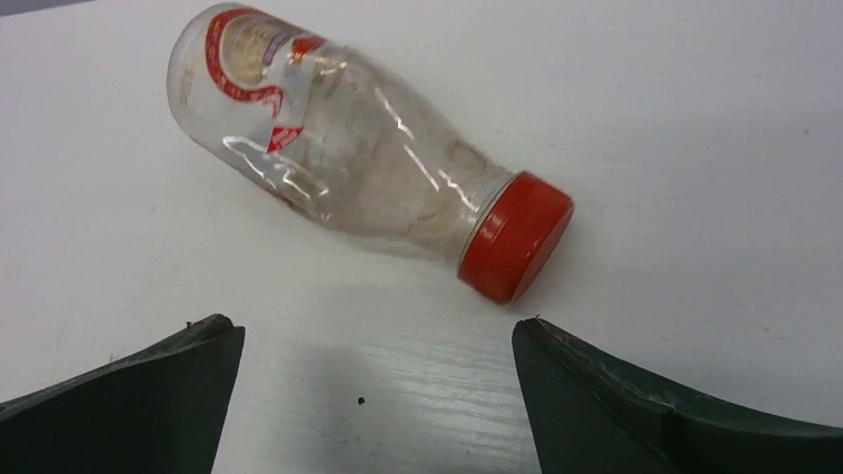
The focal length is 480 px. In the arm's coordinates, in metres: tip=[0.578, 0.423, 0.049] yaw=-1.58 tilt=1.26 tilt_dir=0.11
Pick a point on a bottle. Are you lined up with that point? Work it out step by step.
Bottle: at (301, 114)
Spot straight below the gripper: (402, 342)
Offset right in the picture ≈ -0.018 m
Offset up in the picture ≈ 0.067 m
Picture right, in the arm's axes = (cos(yaw), sin(yaw)) = (cos(-1.58), sin(-1.58)) = (-0.009, -1.000)
Picture up, in the arm's axes = (-sin(yaw), cos(yaw)) = (1.000, -0.009)
Move = offset right × picture right + offset up × picture up = -0.018 × (-0.009, -1.000) + 0.067 × (1.000, -0.009) = (0.067, 0.017) m
New position = tip + move = (0.578, 0.423) + (0.067, 0.017) = (0.645, 0.440) m
Length of the move = √(0.067² + 0.017²) = 0.069 m
Lined up (within 0.02 m)? 0.069 ≥ 0.02, so no
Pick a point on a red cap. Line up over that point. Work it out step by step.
Red cap: at (525, 223)
Spot straight below the gripper: (402, 342)
Offset right in the picture ≈ 0.047 m
Offset up in the picture ≈ 0.025 m
Picture right, in the arm's axes = (cos(yaw), sin(yaw)) = (cos(-1.58), sin(-1.58)) = (-0.009, -1.000)
Picture up, in the arm's axes = (-sin(yaw), cos(yaw)) = (1.000, -0.009)
Move = offset right × picture right + offset up × picture up = 0.047 × (-0.009, -1.000) + 0.025 × (1.000, -0.009) = (0.025, -0.047) m
New position = tip + move = (0.578, 0.423) + (0.025, -0.047) = (0.603, 0.376) m
Length of the move = √(0.025² + (-0.047)²) = 0.053 m
Already lined up (within 0.02 m)? 0.053 ≥ 0.02, so no
